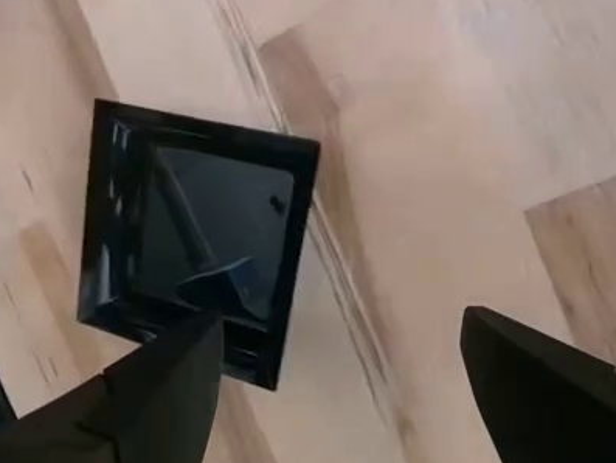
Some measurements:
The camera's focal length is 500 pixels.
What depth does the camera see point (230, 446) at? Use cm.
roughly 15.0 centimetres
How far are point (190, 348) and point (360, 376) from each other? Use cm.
roughly 6.5 centimetres
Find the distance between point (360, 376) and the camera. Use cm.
roughly 13.4 centimetres
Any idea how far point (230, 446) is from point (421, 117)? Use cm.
roughly 10.9 centimetres
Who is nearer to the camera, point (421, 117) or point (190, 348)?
point (190, 348)
